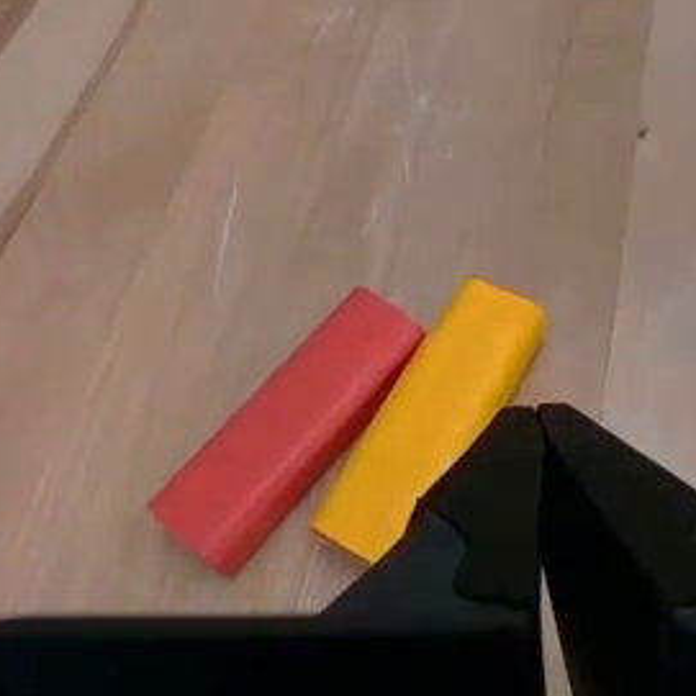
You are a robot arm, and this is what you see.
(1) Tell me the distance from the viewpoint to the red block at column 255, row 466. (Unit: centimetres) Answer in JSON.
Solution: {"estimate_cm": 19.5}
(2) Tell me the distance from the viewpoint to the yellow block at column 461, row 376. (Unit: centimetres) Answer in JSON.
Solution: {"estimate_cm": 20.0}
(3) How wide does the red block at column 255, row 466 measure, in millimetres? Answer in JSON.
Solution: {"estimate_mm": 25}
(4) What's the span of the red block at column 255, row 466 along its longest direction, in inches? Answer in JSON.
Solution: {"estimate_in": 2.9}
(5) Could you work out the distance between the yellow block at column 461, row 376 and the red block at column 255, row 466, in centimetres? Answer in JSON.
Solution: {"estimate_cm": 5.3}
